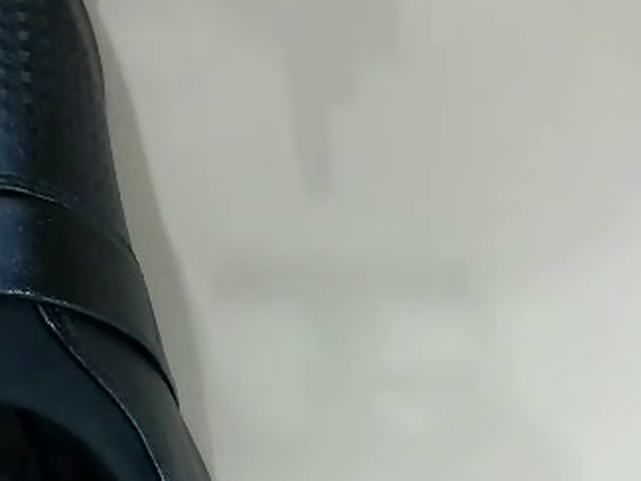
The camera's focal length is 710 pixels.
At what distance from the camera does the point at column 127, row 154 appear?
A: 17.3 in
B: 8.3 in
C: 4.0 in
B
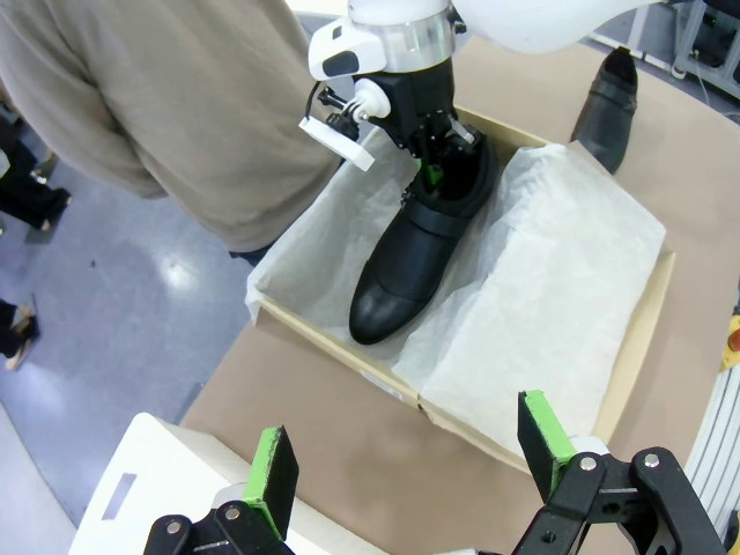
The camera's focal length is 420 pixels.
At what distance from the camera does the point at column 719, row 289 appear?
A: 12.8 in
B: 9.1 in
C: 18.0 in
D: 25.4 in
C
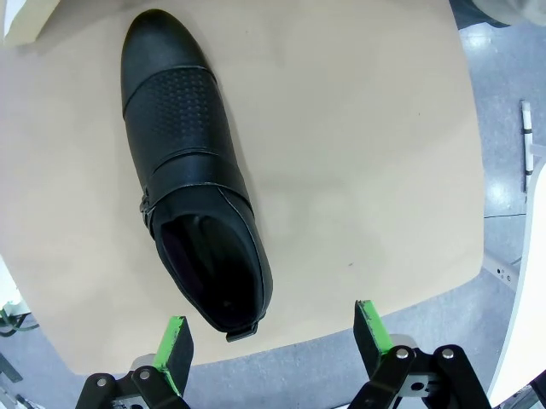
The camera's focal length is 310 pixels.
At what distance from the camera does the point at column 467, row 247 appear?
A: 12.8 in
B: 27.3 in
A
